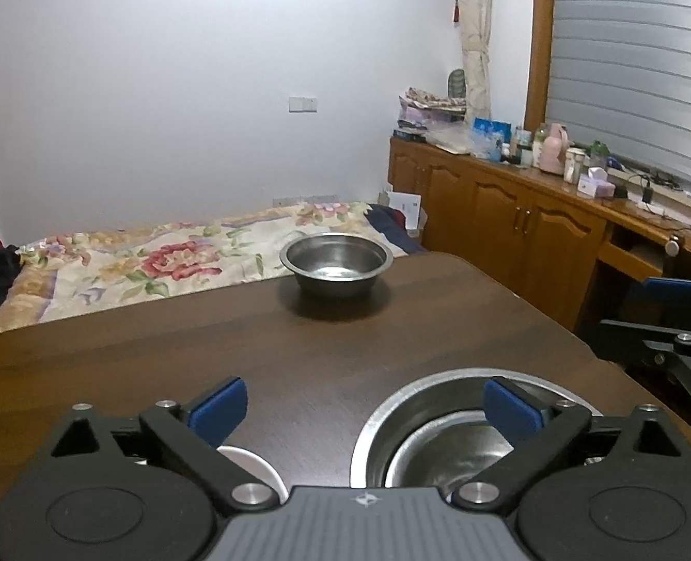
- Checking: how far is the small steel bowl seen at (337, 264) from my camera right now?
a. 0.488 m
b. 0.785 m
- a
- How far from the camera would you say the wider steel dish seen at (448, 449) is?
a. 0.221 m
b. 0.366 m
- a
- So how far away from us is the floral quilt seen at (158, 253) in this picture?
a. 2.169 m
b. 1.151 m
c. 4.088 m
- b
- Give an estimate of the distance between the spot at (488, 314) and the white dish seen at (255, 463).
a. 0.313 m
b. 0.548 m
- a
- Estimate the real-world distance between the small steel bowl seen at (337, 264) and the dark wooden table seen at (158, 348).
a. 0.243 m
b. 0.371 m
c. 0.104 m
d. 0.159 m
- a
- Is the dark wooden table seen at (158, 348) out past 0.59 m from the camera?
a. Yes
b. No
- b
- Please report the distance between the lens and the white dish seen at (255, 463).
a. 0.347 m
b. 0.200 m
- b
- how far away is the wider steel dish seen at (448, 449) from the floral quilt seen at (158, 253)
a. 1.165 m
b. 2.484 m
- a
